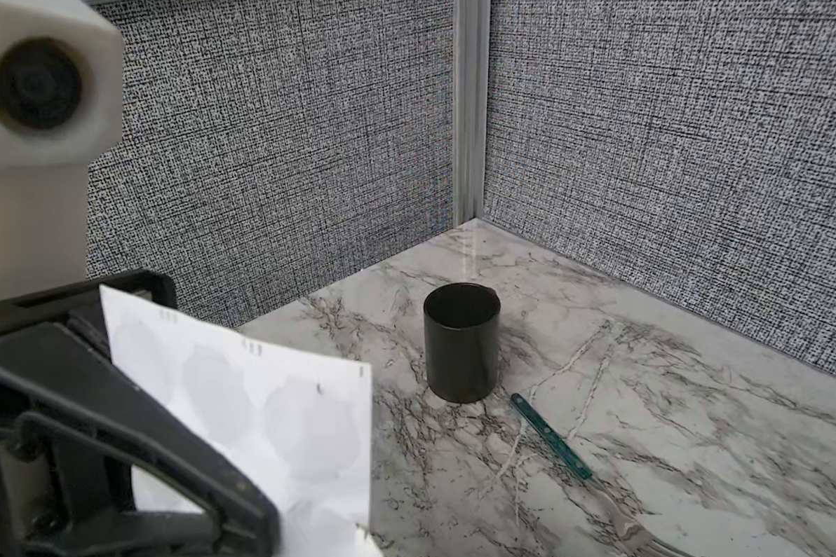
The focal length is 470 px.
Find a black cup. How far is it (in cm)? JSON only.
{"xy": [461, 309], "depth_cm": 54.1}
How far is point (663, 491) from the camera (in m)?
0.429
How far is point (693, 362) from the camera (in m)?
0.548
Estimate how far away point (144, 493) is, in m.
0.124
